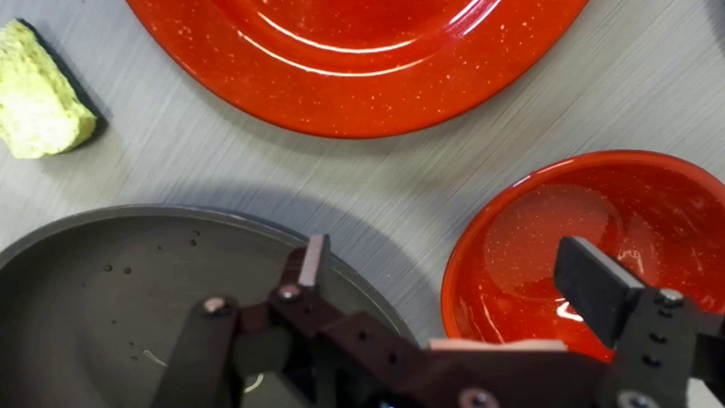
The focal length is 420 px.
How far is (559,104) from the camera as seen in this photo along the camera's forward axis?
0.804ft

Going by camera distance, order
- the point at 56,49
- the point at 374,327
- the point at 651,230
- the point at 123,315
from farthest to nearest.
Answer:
1. the point at 123,315
2. the point at 651,230
3. the point at 56,49
4. the point at 374,327

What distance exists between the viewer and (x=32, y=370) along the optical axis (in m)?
0.309

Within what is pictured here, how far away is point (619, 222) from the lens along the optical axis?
10.73 inches

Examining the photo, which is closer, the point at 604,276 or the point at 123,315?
the point at 604,276

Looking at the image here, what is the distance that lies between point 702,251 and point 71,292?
0.411 m

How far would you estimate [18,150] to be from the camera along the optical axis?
24.6cm

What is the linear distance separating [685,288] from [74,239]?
0.371 metres

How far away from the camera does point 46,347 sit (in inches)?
12.25

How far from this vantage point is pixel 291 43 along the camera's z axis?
23.0 centimetres

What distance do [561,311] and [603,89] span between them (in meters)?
0.154

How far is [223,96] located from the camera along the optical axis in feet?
0.740

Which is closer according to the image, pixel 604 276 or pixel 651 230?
pixel 604 276

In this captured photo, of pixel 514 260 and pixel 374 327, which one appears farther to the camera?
pixel 514 260

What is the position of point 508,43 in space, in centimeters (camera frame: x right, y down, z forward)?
(7.6, -8.3, 21.5)

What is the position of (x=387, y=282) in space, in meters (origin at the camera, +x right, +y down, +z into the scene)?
(0.019, 0.056, 0.298)

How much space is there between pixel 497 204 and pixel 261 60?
14.7cm

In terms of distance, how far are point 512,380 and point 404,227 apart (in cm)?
19.4

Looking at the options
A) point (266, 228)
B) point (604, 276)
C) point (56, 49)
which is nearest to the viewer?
point (604, 276)

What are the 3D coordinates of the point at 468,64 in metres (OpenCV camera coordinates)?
(0.057, -0.074, 0.220)

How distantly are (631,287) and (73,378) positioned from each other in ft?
1.290

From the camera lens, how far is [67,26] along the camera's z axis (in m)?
0.237

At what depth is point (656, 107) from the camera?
244 millimetres
